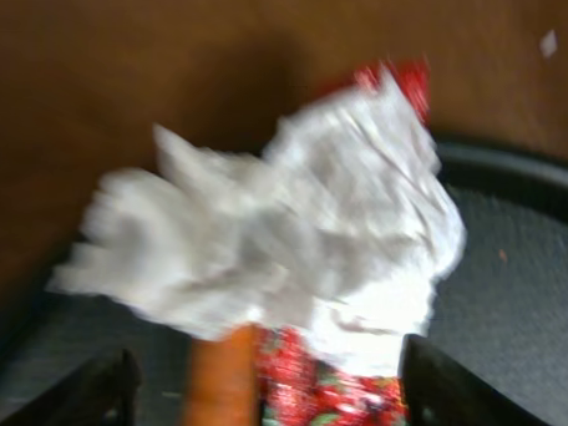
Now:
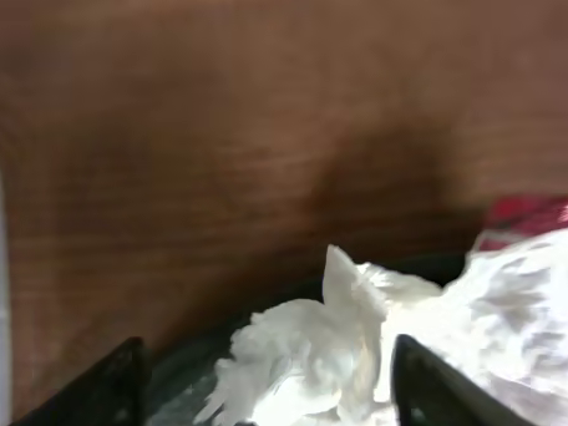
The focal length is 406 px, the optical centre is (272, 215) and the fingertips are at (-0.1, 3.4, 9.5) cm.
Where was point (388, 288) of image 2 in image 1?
[225, 169]
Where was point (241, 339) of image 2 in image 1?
[92, 219]
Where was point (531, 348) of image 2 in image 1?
[335, 196]
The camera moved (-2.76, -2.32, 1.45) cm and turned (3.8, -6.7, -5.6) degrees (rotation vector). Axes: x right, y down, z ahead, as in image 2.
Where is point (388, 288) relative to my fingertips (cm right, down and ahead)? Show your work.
Match in image 1: (225, 169)
Lens distortion: small
With the camera's turn undone = (225, 169) rotated by (-3.8, 6.7, 5.6) degrees = (276, 194)
Shift in x = 276 - 388 = -112 px
Pixels from centre = 276 - 272 = 4 px
Depth = (focal length * move right - pixels from centre * move ahead) / shift = (406 * (-2.76) - 4 * 1.45) / (-112) = (-1120.56 - 5.8) / (-112) = -1126.36 / (-112) = 10.1 cm
Right of the camera = (x - centre x) * depth / focal length = (388 - 272) * 10.1 / 406 = 2.9 cm
Down from the camera = (y - centre y) * depth / focal length = (288 - 215) * 10.1 / 406 = 1.8 cm
From the fingertips = (right, down, depth) - fingertips = (2.9, 1.8, 10.1) - (-0.1, 3.4, 9.5) = (3.0, -1.6, 0.6) cm
Between the fingers? maybe
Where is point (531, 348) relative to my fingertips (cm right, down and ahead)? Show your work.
Match in image 1: (335, 196)
Lens distortion: small
With the camera's turn undone = (335, 196) rotated by (-3.8, 6.7, 5.6) degrees = (385, 232)
Shift in x = 385 - 531 = -146 px
Pixels from centre = 385 - 272 = 113 px
Depth = (focal length * move right - pixels from centre * move ahead) / shift = (406 * (-2.76) - 113 * 1.45) / (-146) = (-1120.56 - 163.85) / (-146) = -1284.41 / (-146) = 8.8 cm
Right of the camera = (x - centre x) * depth / focal length = (531 - 272) * 8.8 / 406 = 5.6 cm
Down from the camera = (y - centre y) * depth / focal length = (348 - 215) * 8.8 / 406 = 2.9 cm
From the fingertips = (right, down, depth) - fingertips = (5.6, 2.9, 8.8) - (-0.1, 3.4, 9.5) = (5.7, -0.5, -0.7) cm
Between the fingers? no
